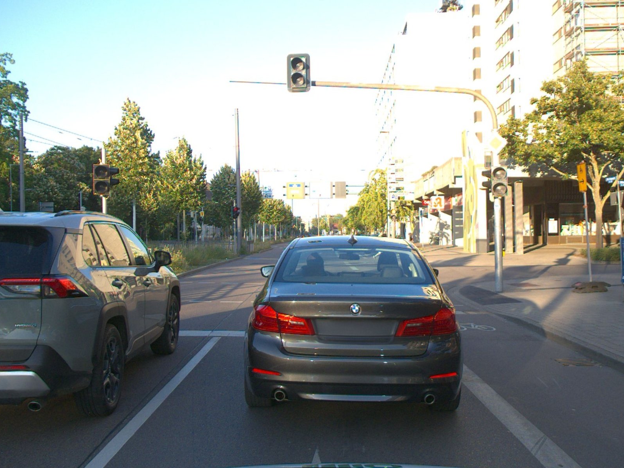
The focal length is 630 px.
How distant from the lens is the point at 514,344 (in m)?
8.93

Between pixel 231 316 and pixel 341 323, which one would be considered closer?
pixel 341 323

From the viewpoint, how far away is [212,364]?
7.42 m

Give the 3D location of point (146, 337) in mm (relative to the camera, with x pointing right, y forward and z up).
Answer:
(-1660, 6346, -989)

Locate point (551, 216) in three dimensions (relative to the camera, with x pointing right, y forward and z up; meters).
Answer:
(18.22, 47.77, 1.29)

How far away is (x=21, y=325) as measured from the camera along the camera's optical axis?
439 centimetres

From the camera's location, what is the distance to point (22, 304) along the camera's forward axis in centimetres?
439

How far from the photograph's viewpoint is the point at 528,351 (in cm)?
837

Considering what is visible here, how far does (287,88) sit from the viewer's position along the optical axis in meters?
16.5

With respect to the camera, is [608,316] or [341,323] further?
[608,316]

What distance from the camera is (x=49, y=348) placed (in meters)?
4.44

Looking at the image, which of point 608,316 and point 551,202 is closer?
point 608,316

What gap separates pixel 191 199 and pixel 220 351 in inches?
1093

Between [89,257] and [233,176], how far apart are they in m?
47.2

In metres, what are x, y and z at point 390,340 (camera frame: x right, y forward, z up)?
(0.58, 4.64, -0.75)

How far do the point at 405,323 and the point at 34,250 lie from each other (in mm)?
2786

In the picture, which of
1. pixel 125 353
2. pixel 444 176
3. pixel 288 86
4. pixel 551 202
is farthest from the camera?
pixel 444 176

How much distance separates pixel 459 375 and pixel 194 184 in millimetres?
30894

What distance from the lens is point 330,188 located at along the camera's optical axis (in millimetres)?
74664

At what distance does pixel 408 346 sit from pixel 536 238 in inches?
1930

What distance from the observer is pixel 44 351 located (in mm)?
4421

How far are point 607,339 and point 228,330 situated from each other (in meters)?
5.48

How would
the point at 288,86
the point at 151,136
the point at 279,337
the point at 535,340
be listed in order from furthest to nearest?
the point at 151,136 → the point at 288,86 → the point at 535,340 → the point at 279,337
